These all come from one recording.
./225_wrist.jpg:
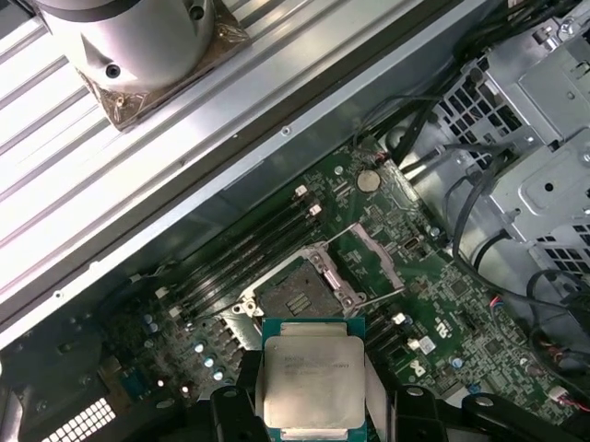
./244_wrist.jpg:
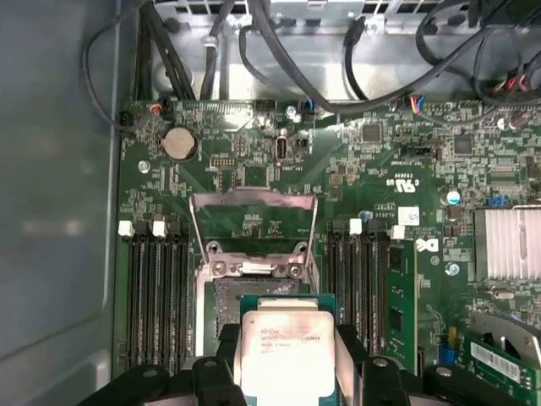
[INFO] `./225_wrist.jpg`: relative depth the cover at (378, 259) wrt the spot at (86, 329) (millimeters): 53
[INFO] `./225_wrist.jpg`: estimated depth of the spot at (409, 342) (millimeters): 299
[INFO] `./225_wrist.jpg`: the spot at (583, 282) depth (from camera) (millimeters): 301
